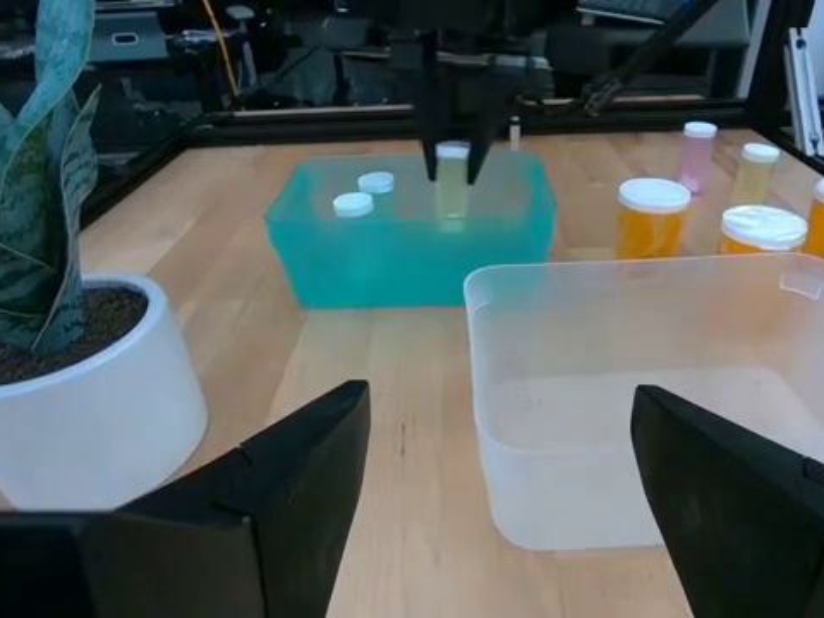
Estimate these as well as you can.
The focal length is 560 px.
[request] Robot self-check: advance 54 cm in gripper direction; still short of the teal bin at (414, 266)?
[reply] no
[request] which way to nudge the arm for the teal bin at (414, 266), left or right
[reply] Compared with the jaws, the teal bin at (414, 266) is off to the left.
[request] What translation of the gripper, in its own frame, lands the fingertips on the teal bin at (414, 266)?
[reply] Using the gripper's own axes, the move from the fingertips to the teal bin at (414, 266) is 3.7 cm to the left, 4.1 cm down and 26.3 cm forward.
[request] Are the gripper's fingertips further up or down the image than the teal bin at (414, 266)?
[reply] The gripper's fingertips are further down in the image.
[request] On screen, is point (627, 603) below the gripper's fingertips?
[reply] Yes.
